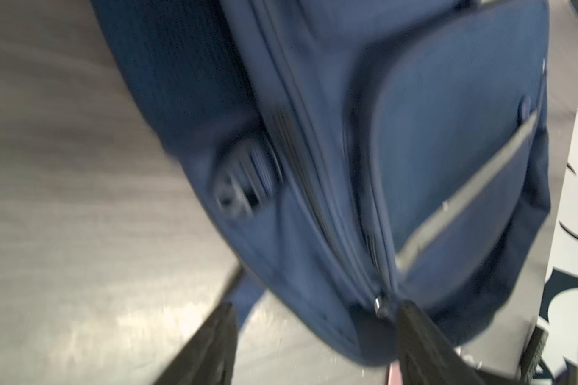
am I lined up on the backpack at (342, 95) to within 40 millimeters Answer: no
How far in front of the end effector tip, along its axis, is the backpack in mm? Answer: 54 millimeters
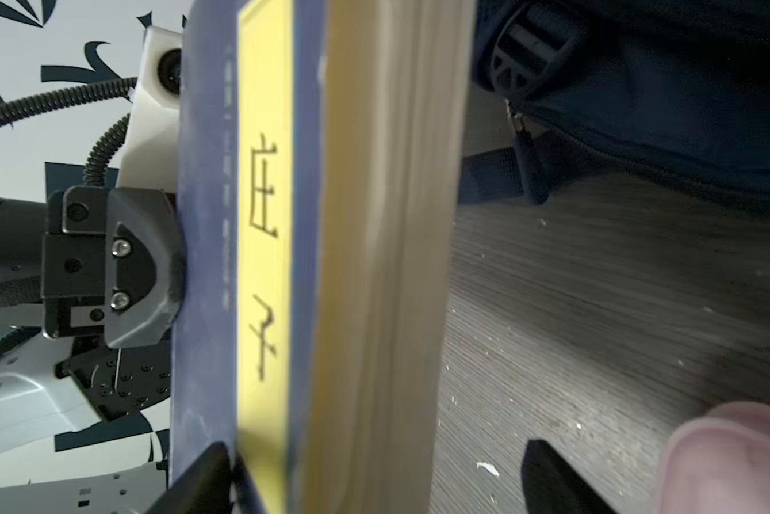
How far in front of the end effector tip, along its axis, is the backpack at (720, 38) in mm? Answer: 46 millimeters
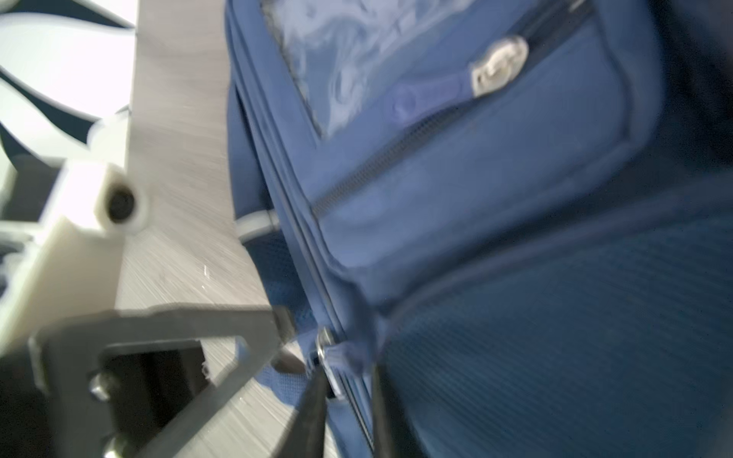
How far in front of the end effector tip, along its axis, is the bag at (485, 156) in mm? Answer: 17 millimeters
